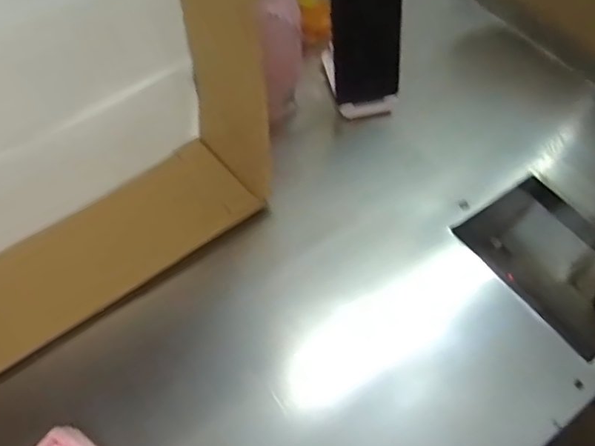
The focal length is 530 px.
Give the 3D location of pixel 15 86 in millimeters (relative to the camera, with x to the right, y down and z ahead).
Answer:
(-240, -117, 459)

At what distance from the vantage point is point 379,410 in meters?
0.517

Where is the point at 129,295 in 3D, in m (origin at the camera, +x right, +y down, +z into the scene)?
(-0.161, 0.069, 0.516)

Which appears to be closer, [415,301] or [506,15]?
[415,301]

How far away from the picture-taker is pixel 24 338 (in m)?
0.475

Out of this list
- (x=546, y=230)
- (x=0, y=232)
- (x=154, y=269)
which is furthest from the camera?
(x=546, y=230)

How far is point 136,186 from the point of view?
1.657 ft

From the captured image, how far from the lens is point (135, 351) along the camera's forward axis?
1.685 ft

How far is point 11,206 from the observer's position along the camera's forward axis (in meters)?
0.473

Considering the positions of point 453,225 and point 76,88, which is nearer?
point 76,88

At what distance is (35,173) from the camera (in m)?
0.479

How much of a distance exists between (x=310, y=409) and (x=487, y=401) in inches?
6.72

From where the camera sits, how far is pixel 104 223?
50.3 centimetres

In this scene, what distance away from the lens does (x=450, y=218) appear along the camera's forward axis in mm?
538

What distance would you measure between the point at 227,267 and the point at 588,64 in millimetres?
507

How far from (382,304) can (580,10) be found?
0.503 meters

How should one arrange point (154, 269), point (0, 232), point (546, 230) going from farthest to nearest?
point (546, 230)
point (154, 269)
point (0, 232)

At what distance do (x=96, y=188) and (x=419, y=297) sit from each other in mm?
322

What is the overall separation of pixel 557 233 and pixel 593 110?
0.159m

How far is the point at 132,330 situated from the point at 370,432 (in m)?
0.251

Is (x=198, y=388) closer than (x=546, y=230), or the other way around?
(x=198, y=388)

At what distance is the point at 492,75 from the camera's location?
0.681m

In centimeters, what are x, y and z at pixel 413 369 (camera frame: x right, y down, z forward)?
(11.2, 14.2, 50.9)
